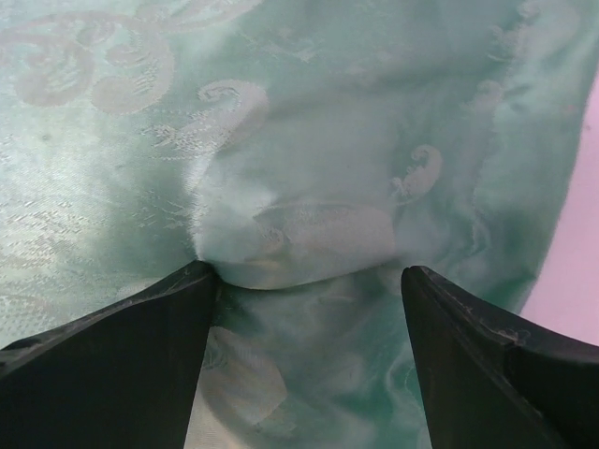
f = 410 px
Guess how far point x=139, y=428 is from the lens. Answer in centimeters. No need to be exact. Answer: roughly 9cm
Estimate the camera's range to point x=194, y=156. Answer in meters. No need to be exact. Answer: roughly 0.15m
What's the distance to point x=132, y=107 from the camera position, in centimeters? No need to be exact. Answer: roughly 15cm
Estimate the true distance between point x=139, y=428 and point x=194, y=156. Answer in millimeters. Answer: roughly 90mm
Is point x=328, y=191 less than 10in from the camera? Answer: yes
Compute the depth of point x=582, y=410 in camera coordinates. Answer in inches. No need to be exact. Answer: roughly 2in
